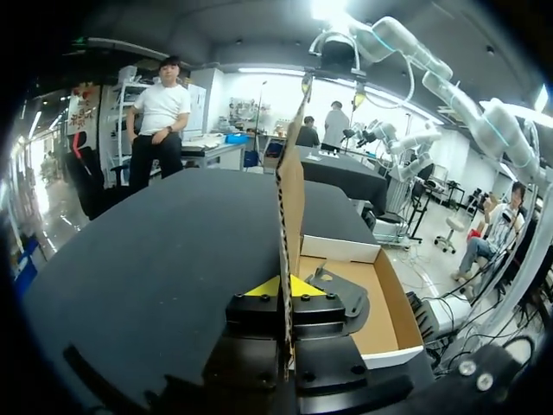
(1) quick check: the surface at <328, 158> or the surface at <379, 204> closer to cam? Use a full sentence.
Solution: Of the surface at <328, 158> and the surface at <379, 204>, nearest the camera position is the surface at <379, 204>.
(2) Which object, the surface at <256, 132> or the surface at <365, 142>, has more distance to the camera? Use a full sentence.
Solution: Of the surface at <256, 132> and the surface at <365, 142>, the one with the larger depth is the surface at <256, 132>.
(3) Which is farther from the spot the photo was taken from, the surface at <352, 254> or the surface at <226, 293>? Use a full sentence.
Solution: Comparing how far the surface at <352, 254> and the surface at <226, 293> are from the camera, the farther is the surface at <352, 254>.
